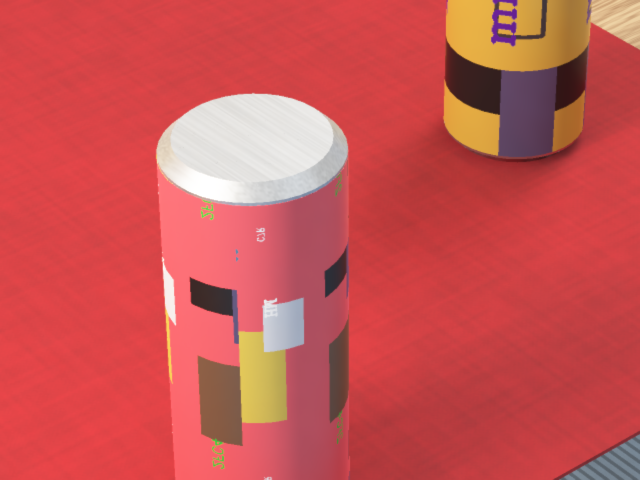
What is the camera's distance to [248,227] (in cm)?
64.0

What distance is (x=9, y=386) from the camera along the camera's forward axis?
78.0cm

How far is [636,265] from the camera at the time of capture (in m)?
0.832

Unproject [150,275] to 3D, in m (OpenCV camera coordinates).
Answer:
(-0.059, 0.012, 0.830)

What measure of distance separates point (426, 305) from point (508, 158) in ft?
0.299

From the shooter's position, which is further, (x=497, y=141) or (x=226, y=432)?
(x=497, y=141)

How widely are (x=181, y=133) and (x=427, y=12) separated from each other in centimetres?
33.8

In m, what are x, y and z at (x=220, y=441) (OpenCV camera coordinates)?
(-0.029, 0.058, 0.686)

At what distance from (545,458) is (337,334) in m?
0.105

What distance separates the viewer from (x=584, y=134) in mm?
901

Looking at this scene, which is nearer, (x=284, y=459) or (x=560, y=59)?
(x=284, y=459)

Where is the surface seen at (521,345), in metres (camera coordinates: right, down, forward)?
(0.067, 0.035, 0.795)

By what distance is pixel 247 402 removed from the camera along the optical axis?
67.5 centimetres

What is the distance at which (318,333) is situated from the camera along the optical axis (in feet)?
2.196

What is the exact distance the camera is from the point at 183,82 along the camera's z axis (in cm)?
93.4

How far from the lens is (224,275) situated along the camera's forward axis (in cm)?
65.1

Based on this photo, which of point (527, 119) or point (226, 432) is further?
point (527, 119)

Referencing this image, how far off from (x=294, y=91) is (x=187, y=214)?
28.9 cm

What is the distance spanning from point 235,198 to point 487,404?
168 mm

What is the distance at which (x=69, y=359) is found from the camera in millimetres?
791

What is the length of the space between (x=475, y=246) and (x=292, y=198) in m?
0.214
